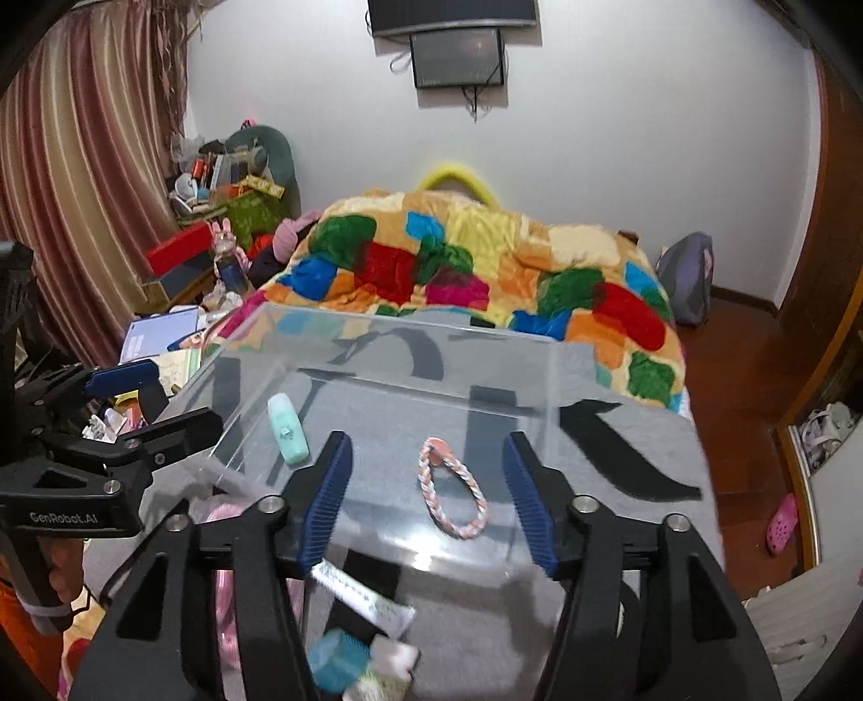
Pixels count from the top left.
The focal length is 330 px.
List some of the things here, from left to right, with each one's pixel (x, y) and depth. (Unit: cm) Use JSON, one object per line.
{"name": "red box", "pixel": [190, 241], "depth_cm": 95.0}
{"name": "colorful patchwork blanket", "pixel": [375, 252], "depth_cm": 69.1}
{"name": "clear plastic bin", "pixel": [391, 384], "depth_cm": 29.8}
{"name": "white tube", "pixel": [394, 619], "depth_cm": 14.8}
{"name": "gray backpack", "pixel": [685, 269], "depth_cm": 116.5}

